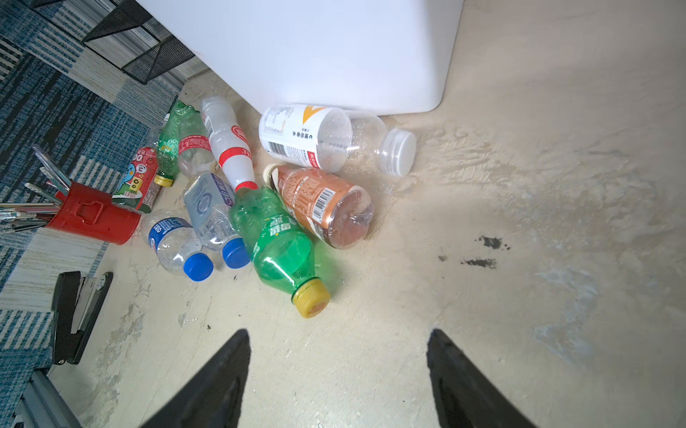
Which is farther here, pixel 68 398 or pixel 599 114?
pixel 68 398

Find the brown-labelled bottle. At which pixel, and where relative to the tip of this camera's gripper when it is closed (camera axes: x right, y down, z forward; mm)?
(319, 200), offset (-17, -60, 114)

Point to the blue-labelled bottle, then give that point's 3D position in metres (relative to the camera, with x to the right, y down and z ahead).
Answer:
[174,241], at (-0.221, 0.036, 0.324)

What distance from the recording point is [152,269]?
427mm

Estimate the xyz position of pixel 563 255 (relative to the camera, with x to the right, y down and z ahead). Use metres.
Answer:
(0.159, 0.029, 0.170)

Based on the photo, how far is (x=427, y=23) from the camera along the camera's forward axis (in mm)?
183

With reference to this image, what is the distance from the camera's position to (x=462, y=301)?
0.189 metres

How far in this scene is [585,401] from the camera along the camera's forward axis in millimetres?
143

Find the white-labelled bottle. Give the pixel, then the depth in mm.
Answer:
(296,133), 254 mm

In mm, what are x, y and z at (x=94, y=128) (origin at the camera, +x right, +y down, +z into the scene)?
(-588, -187, 578)

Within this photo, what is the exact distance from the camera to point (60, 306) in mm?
424

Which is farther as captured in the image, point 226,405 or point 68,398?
point 68,398

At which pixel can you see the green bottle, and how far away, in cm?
(278, 241), 22.8 cm

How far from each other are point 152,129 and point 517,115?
0.635 m

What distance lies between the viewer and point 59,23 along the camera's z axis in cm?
52.4

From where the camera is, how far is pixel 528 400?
154 millimetres

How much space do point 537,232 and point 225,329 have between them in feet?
1.090

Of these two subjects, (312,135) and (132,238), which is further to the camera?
(132,238)

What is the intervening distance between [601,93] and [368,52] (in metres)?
0.193

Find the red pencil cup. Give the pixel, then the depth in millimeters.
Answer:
(92,218), 457 millimeters

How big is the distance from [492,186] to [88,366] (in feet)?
2.155

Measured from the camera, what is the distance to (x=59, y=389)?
432mm
